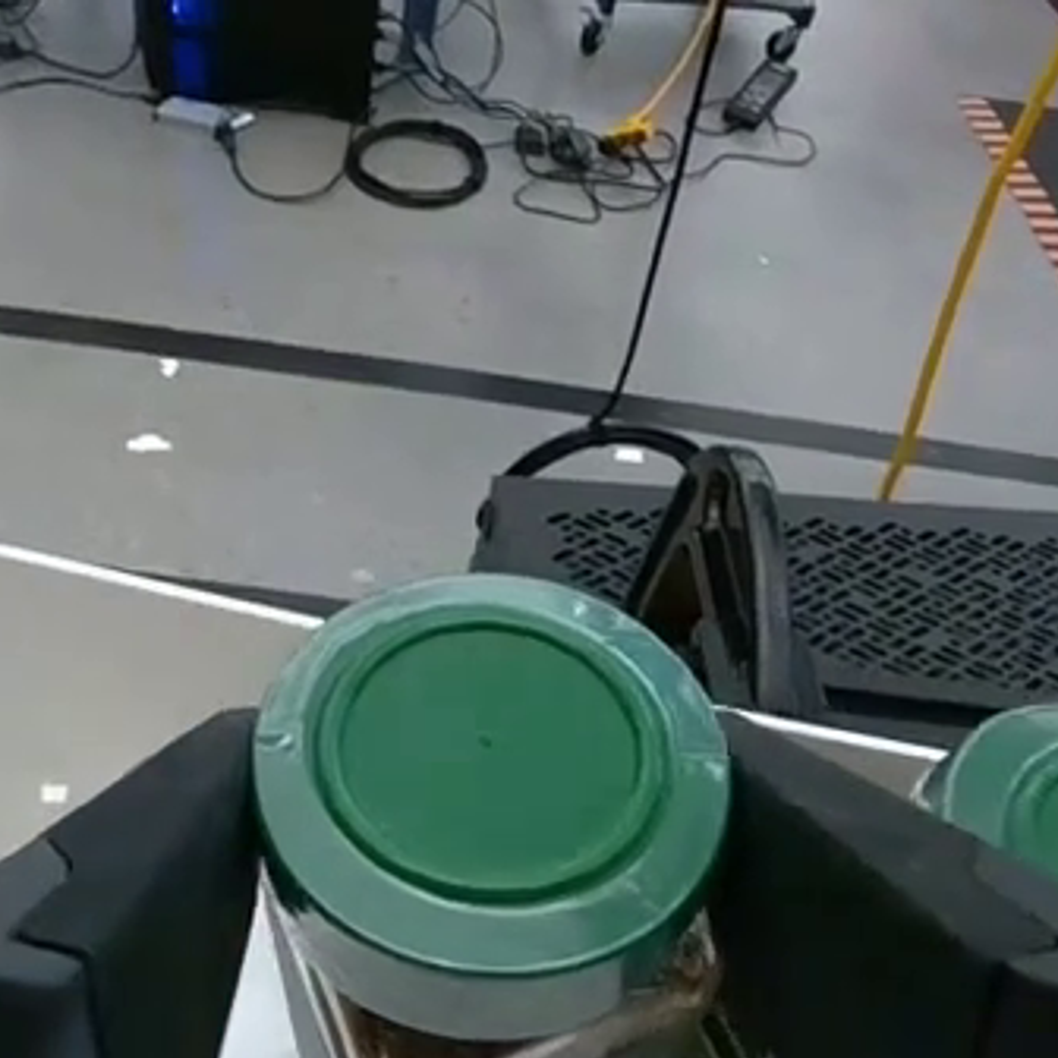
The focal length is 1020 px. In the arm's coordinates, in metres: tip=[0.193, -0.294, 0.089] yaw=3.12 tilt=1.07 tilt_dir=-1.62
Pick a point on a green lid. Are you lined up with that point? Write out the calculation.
Green lid: at (492, 757)
Spot straight below the gripper: (479, 744)
Error right in the picture ≈ -0.002 m
Error up in the picture ≈ -0.010 m
Picture right, in the arm's axes = (cos(yaw), sin(yaw)) = (cos(3.12), sin(3.12)) = (-1.000, 0.022)
Picture up, in the arm's axes = (-sin(yaw), cos(yaw)) = (-0.022, -1.000)
Move = error right · picture right + error up · picture up = -0.002 · (-1.000, 0.022) + (-0.010) · (-0.022, -1.000) = (0.002, 0.010) m
New position = tip + move = (0.193, -0.294) + (0.002, 0.010) = (0.195, -0.284) m
Distance to move = √(0.002² + 0.010²) = 0.010 m
Lined up (within 0.02 m)? 0.010 < 0.02, so yes
